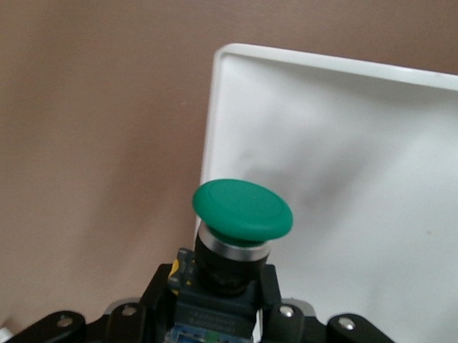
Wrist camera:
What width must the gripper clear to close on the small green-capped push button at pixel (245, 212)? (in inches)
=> about 1.4 in
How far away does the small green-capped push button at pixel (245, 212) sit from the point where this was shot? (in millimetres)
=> about 127 mm
